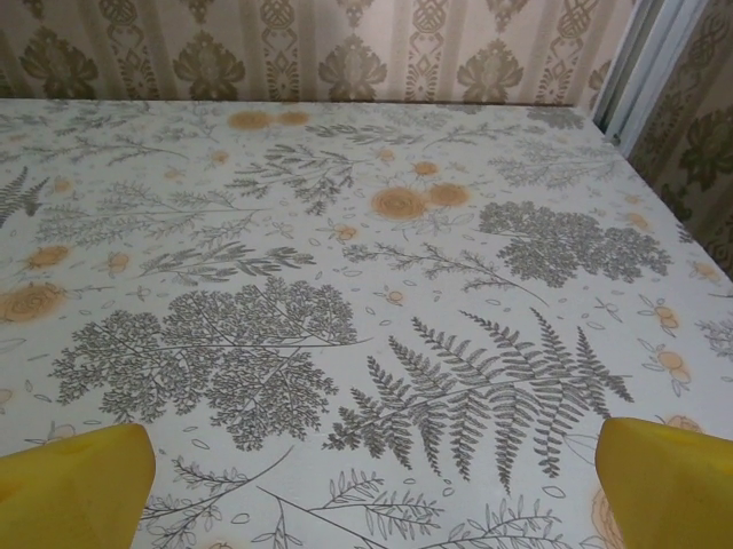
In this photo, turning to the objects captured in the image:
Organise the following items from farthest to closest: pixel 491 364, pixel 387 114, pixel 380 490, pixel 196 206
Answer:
1. pixel 387 114
2. pixel 196 206
3. pixel 491 364
4. pixel 380 490

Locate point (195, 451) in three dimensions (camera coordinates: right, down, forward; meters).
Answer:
(-0.078, 0.079, 0.199)

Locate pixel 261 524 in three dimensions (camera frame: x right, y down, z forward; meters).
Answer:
(-0.044, 0.101, 0.179)

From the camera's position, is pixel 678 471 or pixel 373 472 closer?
pixel 678 471

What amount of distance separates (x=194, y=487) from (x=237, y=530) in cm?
2.7

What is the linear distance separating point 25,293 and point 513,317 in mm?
286

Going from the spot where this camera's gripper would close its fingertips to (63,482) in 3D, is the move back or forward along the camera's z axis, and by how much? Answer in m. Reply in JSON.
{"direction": "back", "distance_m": 0.024}

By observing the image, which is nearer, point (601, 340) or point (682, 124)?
point (601, 340)

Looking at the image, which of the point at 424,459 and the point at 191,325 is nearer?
the point at 424,459

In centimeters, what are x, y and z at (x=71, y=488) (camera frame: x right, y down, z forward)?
(-4.7, 3.4, 7.0)

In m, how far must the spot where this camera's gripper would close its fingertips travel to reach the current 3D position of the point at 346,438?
0.121

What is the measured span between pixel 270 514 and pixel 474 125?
0.376m

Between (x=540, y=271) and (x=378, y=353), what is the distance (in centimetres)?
12.6

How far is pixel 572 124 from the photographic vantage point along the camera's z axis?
446 mm

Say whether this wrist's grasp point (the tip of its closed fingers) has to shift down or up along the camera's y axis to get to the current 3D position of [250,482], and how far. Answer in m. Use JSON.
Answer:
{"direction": "down", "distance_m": 0.054}

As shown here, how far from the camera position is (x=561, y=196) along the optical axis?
0.355 metres

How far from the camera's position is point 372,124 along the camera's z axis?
0.424 metres

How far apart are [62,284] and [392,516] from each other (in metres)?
0.230

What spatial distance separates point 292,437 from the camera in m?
0.206

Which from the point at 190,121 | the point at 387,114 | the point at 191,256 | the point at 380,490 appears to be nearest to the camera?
the point at 380,490

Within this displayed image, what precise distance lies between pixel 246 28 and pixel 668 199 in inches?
17.13

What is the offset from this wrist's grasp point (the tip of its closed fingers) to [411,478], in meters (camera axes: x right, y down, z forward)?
(0.017, 0.054, 0.102)

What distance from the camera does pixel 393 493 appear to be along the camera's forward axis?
19.0 cm

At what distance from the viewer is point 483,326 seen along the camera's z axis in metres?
0.257

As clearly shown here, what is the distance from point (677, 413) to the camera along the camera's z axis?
8.78 inches

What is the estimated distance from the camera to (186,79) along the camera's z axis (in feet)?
1.451

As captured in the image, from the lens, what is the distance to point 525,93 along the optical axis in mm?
476
